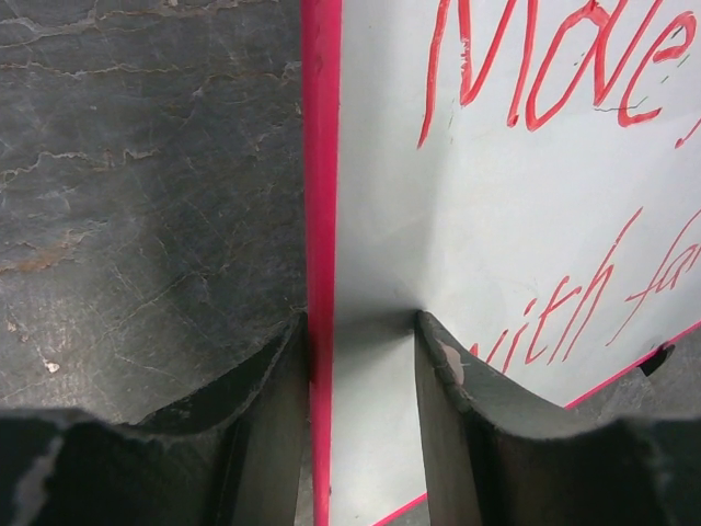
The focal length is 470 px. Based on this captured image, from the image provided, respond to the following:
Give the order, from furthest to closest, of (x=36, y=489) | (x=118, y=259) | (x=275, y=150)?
1. (x=275, y=150)
2. (x=118, y=259)
3. (x=36, y=489)

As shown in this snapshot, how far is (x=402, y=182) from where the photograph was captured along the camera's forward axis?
104 mm

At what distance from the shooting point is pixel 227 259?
10.02 inches

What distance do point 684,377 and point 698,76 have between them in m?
0.397

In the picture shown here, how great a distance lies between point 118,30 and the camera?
0.228m

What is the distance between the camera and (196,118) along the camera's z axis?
0.802 feet

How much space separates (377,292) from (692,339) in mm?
451

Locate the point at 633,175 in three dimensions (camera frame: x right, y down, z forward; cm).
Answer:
(9.8, -3.0, 15.9)

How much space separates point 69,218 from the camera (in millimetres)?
224

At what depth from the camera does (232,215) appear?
254 millimetres

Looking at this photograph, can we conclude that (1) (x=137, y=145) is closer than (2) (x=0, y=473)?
No

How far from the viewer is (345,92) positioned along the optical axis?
0.272 feet

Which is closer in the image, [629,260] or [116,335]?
[629,260]

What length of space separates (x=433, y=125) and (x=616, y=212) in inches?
4.29

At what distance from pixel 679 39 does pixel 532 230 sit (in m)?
0.064

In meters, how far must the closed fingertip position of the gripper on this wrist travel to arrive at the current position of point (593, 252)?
0.102

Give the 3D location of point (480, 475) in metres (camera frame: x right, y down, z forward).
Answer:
(0.017, 0.028, 0.062)

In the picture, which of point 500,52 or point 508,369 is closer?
point 500,52

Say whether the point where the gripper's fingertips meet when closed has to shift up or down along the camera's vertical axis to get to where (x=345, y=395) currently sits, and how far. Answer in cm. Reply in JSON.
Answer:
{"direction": "down", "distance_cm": 2.3}

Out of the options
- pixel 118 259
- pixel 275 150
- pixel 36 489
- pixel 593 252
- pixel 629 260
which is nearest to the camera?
pixel 36 489

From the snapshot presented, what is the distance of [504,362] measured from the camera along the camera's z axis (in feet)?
0.682

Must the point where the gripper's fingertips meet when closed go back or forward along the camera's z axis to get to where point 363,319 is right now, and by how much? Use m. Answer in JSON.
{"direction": "back", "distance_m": 0.020}

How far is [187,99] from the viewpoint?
9.54 inches

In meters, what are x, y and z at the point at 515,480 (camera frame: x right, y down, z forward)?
(0.018, 0.024, 0.052)

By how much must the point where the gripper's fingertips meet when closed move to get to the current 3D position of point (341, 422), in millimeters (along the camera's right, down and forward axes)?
(-7, 35, 13)

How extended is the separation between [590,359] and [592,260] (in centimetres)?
11.6

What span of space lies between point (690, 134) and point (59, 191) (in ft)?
0.855
